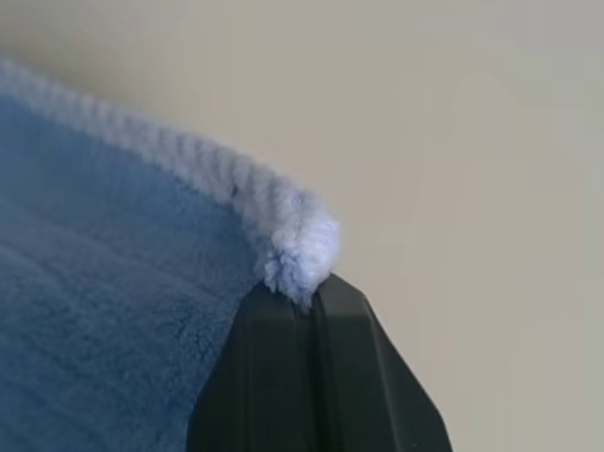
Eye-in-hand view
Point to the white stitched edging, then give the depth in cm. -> (133, 147), 16.5 cm
